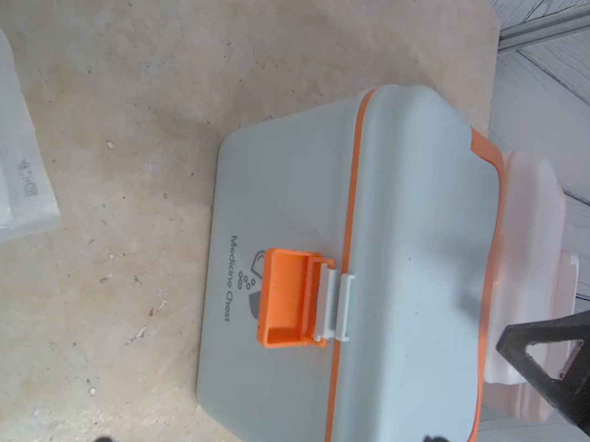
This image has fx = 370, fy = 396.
(1) need distance the point at [240, 387] to the point at [507, 53]
Use inches. Round it.
Solution: 32
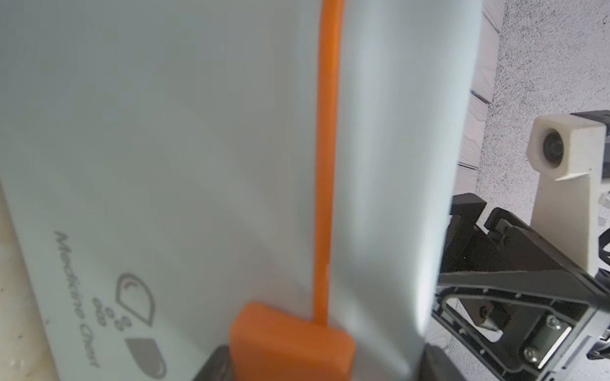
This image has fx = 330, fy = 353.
(2) need distance the point at [181, 310] to the point at [521, 229]
Use inches. Round it.
Solution: 8
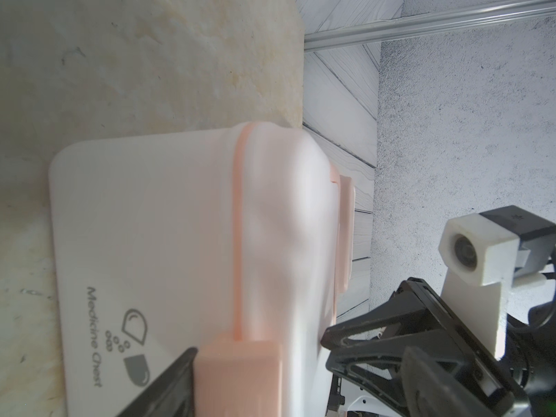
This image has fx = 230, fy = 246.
(3) need distance the point at [31, 60] to the point at [455, 128]
Use inches. Round it.
Solution: 30
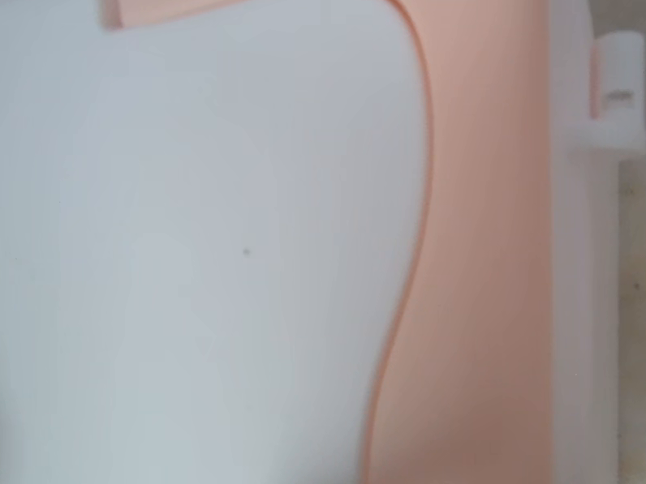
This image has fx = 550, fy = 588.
(4) need distance the point at [206, 202] to the point at [479, 357]
Use inches. Round it.
Solution: 2
